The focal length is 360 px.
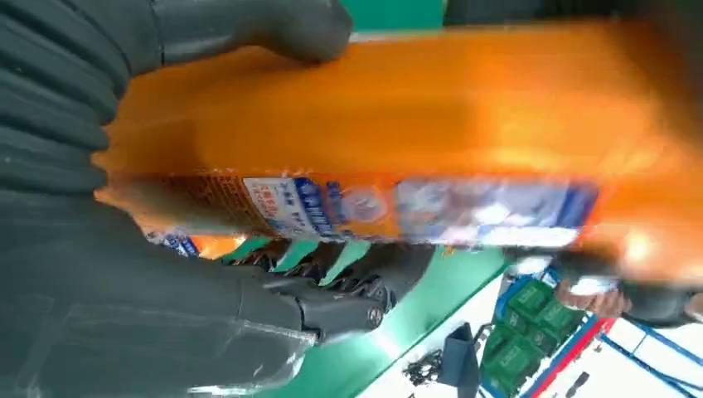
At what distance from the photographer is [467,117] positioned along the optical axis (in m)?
0.109

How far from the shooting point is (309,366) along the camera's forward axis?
558mm

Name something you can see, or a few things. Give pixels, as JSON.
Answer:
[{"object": "label", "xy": [415, 208]}]
